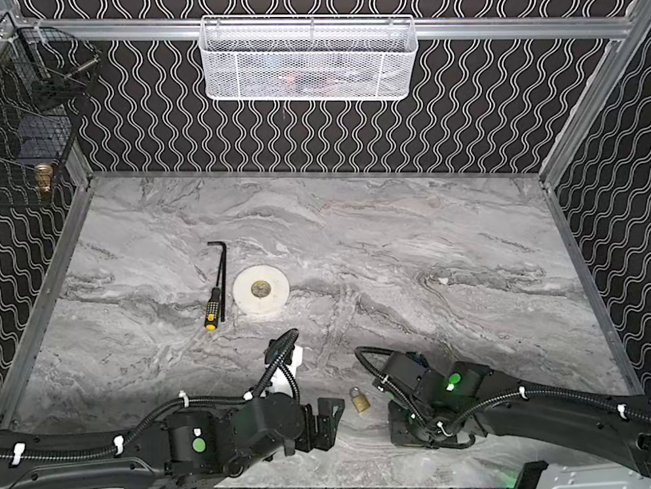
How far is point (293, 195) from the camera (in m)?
1.183
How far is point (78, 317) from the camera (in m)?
0.981
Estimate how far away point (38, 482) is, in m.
0.458
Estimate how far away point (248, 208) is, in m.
1.153
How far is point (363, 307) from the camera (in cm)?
99.3
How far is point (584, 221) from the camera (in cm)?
112.7
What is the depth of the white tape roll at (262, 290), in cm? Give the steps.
Endpoints: (243, 309), (280, 272)
Physical size ≈ 11.2 cm
Size in the image = sqrt((280 - 243)^2 + (309 - 272)^2) = 52 px
Focal length ≈ 490 px
Distance from the camera = focal length * physical size / size in the image = 490 * 11.2 / 52 = 105.5 cm
